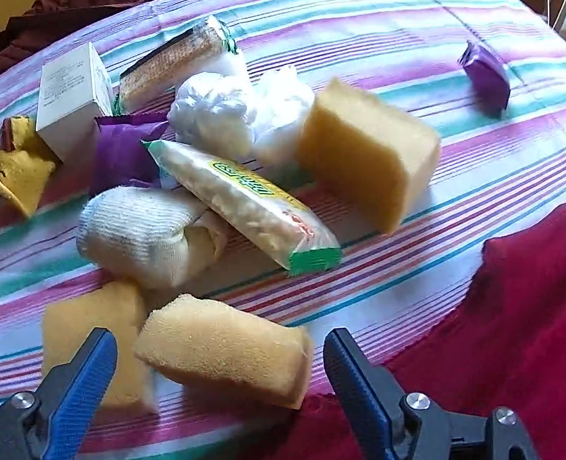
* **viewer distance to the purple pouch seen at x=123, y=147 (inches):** 7.5
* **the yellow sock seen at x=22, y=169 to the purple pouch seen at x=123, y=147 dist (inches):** 3.5
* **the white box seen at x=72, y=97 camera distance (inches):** 7.5
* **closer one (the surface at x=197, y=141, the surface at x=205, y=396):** surface at x=205, y=396
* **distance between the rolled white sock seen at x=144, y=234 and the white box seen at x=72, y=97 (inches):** 5.3
